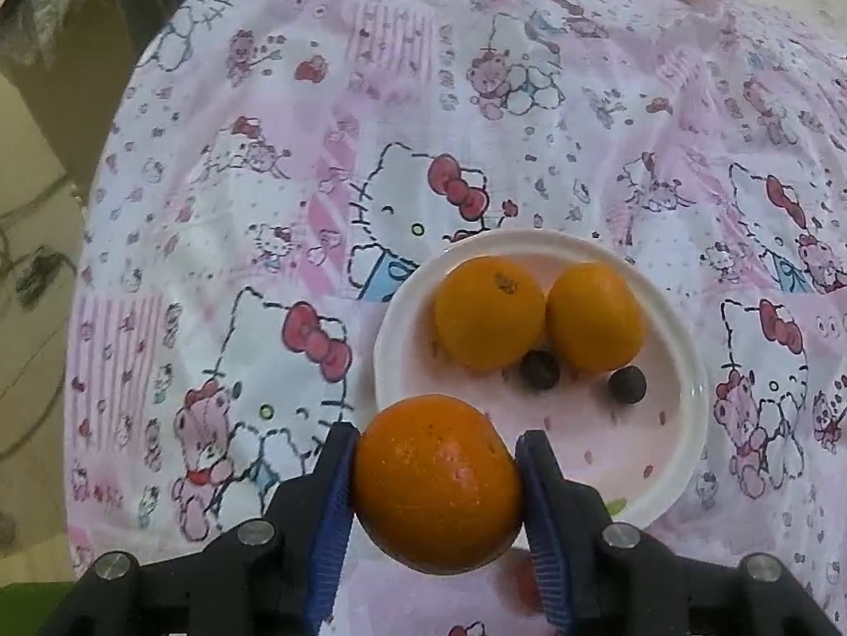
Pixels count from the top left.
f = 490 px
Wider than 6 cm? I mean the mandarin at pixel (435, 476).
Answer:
No.
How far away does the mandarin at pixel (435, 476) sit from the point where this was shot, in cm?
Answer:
9
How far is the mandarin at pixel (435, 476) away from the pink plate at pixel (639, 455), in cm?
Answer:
21
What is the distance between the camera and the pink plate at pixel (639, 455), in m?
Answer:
0.26
